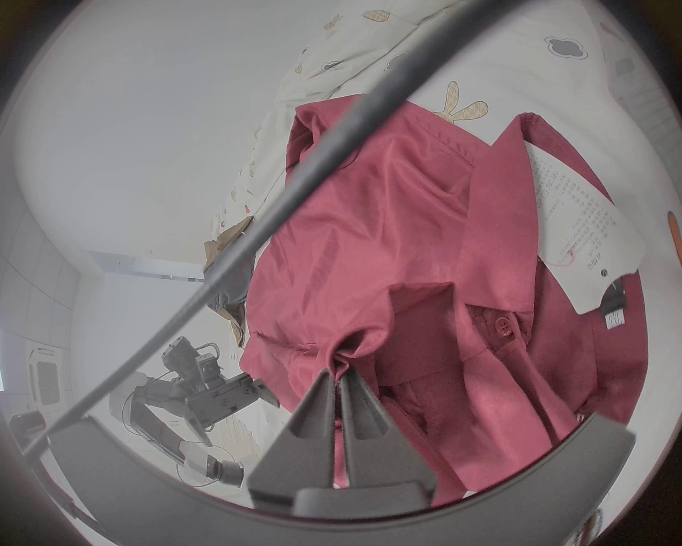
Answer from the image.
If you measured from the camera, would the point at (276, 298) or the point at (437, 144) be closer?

The point at (437, 144)

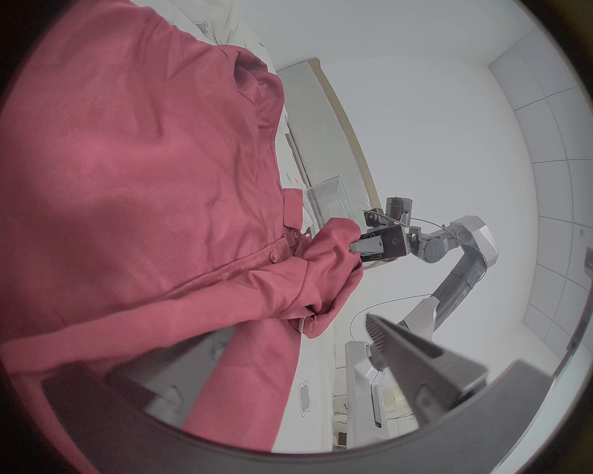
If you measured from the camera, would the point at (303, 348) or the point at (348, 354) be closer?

The point at (303, 348)

